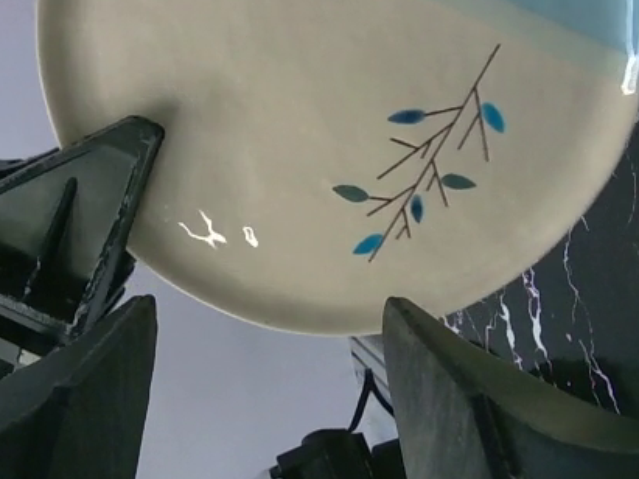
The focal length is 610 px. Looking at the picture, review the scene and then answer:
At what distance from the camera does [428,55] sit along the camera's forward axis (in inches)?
7.27

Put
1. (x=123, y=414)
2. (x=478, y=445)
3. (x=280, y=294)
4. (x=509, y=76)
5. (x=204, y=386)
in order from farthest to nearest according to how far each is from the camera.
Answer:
(x=204, y=386) > (x=280, y=294) > (x=509, y=76) > (x=123, y=414) > (x=478, y=445)

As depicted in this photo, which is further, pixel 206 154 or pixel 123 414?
pixel 206 154

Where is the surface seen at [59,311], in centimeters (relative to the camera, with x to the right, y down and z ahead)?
(-9.5, 2.7, 21.7)

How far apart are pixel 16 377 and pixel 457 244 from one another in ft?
0.46

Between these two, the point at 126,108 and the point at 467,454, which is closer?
the point at 467,454

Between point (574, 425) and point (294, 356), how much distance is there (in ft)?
2.53

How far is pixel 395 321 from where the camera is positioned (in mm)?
137

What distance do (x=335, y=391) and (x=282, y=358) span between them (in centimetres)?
9.1

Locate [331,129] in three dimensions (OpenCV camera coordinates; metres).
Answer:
(0.004, -0.036, 0.201)

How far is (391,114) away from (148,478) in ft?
2.44

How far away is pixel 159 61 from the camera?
206 mm

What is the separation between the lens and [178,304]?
2.552 feet

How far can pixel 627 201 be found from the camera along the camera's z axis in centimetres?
27.0

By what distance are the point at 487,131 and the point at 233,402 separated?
0.70 m

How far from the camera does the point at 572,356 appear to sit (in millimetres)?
340

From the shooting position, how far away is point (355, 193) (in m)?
0.20

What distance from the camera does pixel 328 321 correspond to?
0.22 metres

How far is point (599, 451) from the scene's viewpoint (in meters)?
0.05

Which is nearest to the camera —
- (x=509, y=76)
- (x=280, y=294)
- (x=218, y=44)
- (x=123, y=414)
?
(x=123, y=414)

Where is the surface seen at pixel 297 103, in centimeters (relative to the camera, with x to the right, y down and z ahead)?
(-0.7, -4.5, 20.1)

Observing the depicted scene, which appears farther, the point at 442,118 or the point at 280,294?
the point at 280,294

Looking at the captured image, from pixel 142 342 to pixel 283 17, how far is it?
11.6 cm
